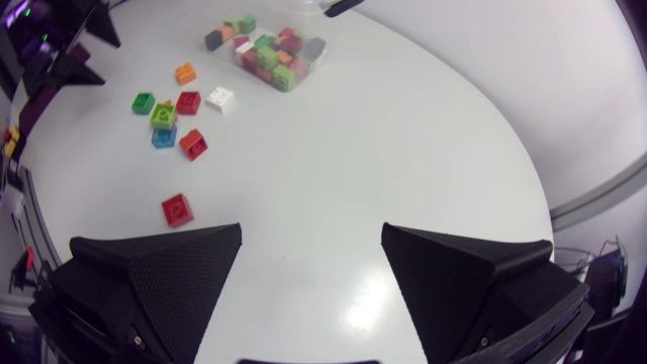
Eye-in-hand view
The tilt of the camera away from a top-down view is 24 degrees.
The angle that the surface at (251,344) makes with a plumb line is 90 degrees.
